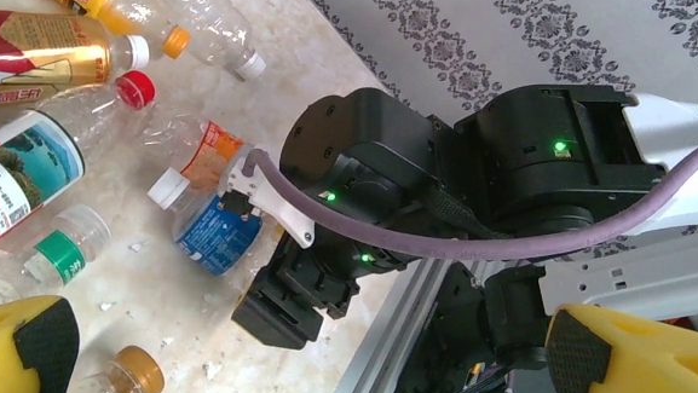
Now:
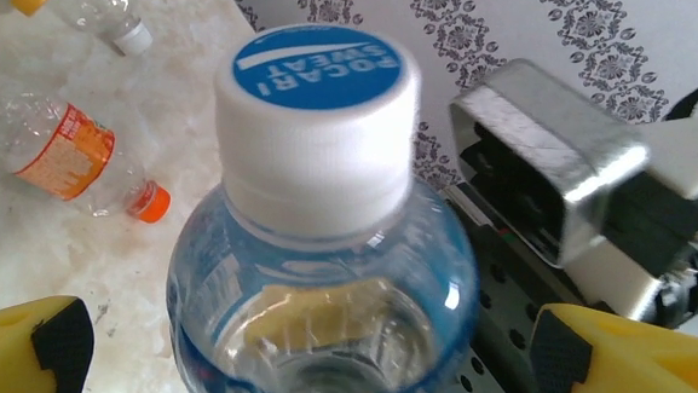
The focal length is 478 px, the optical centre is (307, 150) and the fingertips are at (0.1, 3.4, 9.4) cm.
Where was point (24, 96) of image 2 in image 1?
[179, 116]
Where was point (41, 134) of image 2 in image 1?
[192, 144]
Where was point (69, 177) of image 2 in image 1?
[213, 175]
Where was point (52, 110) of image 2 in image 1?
[198, 126]
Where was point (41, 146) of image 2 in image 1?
[193, 153]
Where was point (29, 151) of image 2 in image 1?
[185, 157]
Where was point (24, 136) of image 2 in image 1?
[181, 146]
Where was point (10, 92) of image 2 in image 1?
[169, 115]
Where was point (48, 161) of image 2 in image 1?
[198, 164]
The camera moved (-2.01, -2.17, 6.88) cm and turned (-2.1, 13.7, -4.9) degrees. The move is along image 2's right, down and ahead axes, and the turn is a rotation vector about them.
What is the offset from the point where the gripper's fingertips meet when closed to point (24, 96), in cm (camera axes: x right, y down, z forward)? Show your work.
Match in image 1: (179, 116)
Lens distortion: small, but the parallax is too slight for a reliable depth
Depth by eye ≈ 28.8 cm
Right of the camera ≈ -17.3 cm
Down from the camera ≈ -3.3 cm
Offset = (right, down, depth) − fingertips = (-17.3, -3.3, 28.8) − (0.1, 3.4, 9.4) = (-17.4, -6.7, 19.4) cm
Between the fingers? no
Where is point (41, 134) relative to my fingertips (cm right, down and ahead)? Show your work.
Match in image 1: (192, 144)
Lens distortion: small
With the camera's turn undone = (192, 144) rotated by (2.1, -13.7, 4.9) degrees = (63, 109)
Shift in y = 109 − 134 = -25 px
Pixels from centre = 109 − 150 = -41 px
Depth = (focal length × move down − pixels from centre × move ahead) ÷ shift = (478 × (-2.17) − (-41) × 6.88) ÷ (-25) = (-1037.26 − (-282.08)) ÷ (-25) = -755.18 ÷ (-25) = 30.2 cm
Right of the camera ≈ -17.0 cm
Down from the camera ≈ -1.0 cm
Offset = (right, down, depth) − fingertips = (-17.0, -1.0, 30.2) − (0.1, 3.4, 9.4) = (-17.1, -4.4, 20.8) cm
Between the fingers? no
